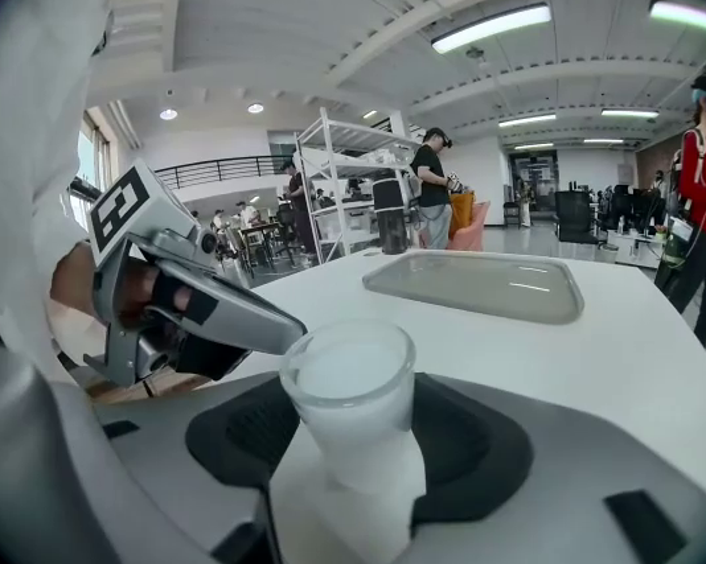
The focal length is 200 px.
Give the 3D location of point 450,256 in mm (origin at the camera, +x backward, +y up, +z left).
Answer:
(-473, 63, -246)

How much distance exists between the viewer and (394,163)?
2.50 m

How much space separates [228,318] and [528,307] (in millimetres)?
325

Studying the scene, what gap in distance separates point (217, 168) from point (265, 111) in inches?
106.64

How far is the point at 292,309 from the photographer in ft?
1.16

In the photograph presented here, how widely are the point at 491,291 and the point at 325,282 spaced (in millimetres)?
344

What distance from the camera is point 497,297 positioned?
252 millimetres

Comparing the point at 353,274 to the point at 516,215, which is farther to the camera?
the point at 516,215

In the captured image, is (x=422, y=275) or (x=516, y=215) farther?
(x=516, y=215)

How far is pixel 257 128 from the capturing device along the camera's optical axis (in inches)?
242.84

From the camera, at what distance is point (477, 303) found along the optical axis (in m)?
0.25

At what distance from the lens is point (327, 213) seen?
2.25 meters

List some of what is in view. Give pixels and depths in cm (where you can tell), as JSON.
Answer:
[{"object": "frosted white cup", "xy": [352, 404]}, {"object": "dish", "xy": [480, 285], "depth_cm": 30.0}]

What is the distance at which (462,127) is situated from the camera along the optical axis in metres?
4.04

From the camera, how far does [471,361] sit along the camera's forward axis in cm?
16.8

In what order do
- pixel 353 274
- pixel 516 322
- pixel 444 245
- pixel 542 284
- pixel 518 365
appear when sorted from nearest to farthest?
pixel 518 365 → pixel 516 322 → pixel 542 284 → pixel 353 274 → pixel 444 245

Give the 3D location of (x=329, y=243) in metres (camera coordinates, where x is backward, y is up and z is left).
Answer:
(-2.437, 0.476, 0.288)

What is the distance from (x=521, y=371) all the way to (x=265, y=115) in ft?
29.87
